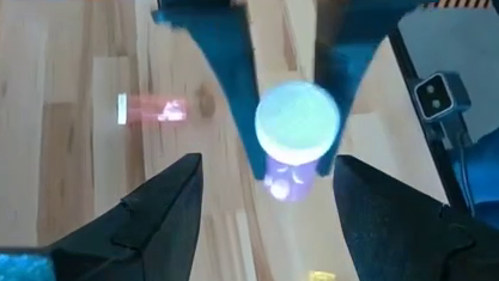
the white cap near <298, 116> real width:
1.0 in
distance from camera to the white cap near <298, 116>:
4.8 in
